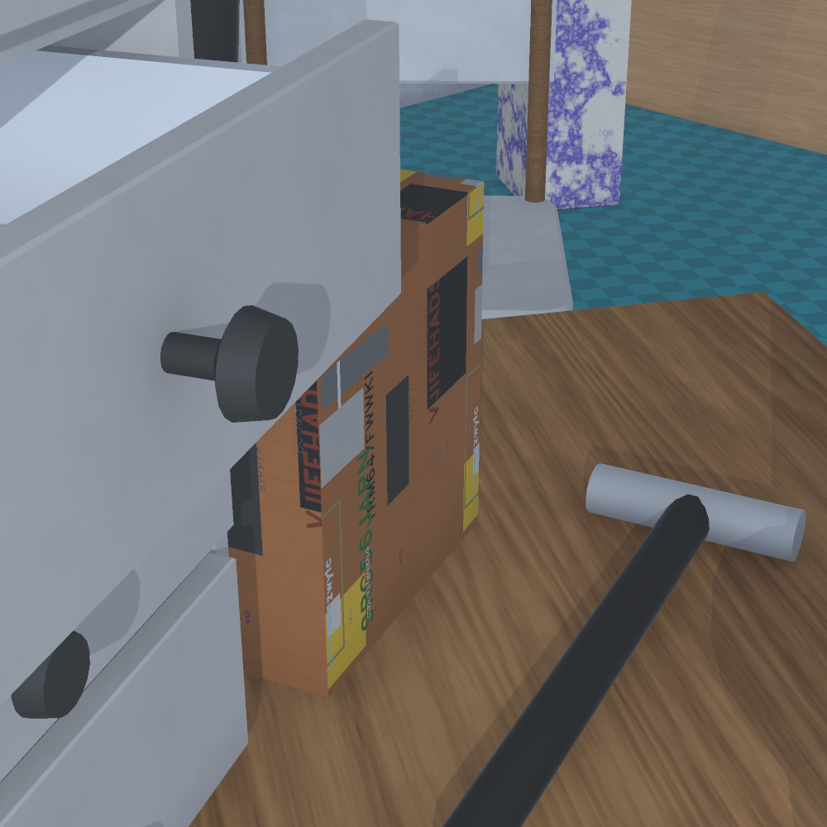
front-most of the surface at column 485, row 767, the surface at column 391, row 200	The surface at column 391, row 200.
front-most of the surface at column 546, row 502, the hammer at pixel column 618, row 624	The hammer at pixel column 618, row 624.
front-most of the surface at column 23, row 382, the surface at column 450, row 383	The surface at column 23, row 382.
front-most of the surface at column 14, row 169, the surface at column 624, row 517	The surface at column 14, row 169.
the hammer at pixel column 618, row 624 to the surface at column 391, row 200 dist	27.2 centimetres.
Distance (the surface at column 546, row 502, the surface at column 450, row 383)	12.5 centimetres.
